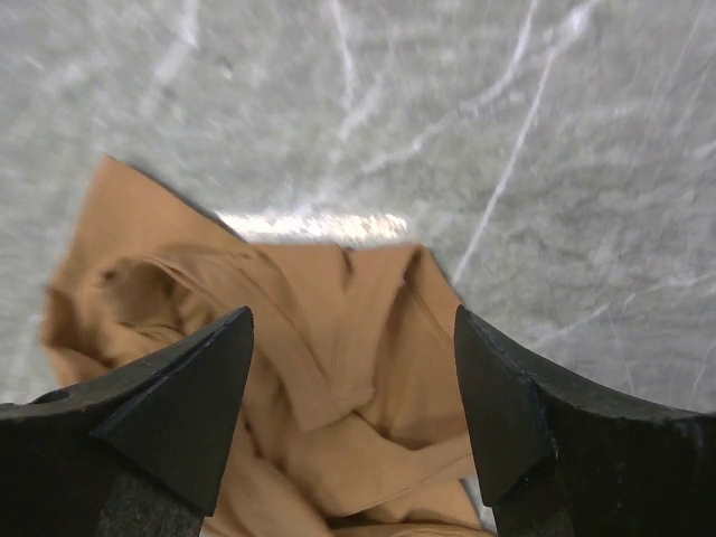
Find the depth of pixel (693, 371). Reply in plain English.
The distance from the camera to pixel (693, 371) is 23.9 cm.
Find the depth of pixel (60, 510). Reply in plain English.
The distance from the camera to pixel (60, 510) is 6.2 cm.
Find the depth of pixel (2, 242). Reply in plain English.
The distance from the camera to pixel (2, 242) is 36.1 cm.
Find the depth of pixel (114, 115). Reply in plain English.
The distance from the camera to pixel (114, 115) is 33.7 cm.
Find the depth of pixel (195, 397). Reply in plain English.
The distance from the camera to pixel (195, 397) is 10.1 cm.
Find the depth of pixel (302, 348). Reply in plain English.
The distance from the camera to pixel (302, 348) is 26.5 cm.
